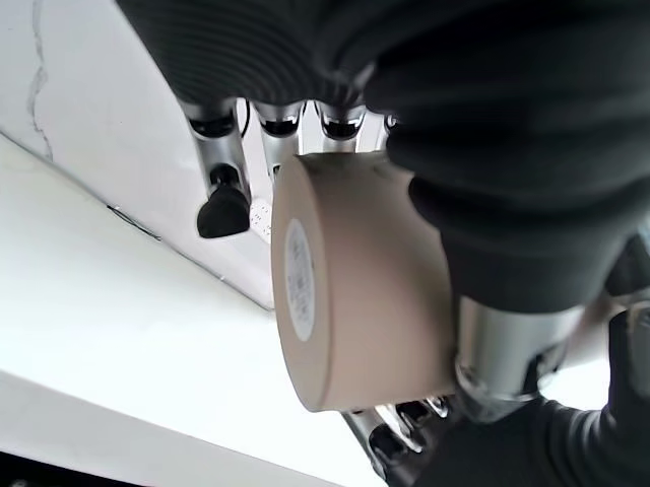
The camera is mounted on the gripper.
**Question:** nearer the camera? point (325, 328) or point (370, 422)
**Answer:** point (325, 328)

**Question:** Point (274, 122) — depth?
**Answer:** 11.6cm

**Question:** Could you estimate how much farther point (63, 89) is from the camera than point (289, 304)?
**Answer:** 43.3cm

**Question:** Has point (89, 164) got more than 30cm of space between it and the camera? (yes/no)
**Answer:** yes

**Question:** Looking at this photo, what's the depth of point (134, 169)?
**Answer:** 63.8cm

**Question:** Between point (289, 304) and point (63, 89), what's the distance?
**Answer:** 70.5cm

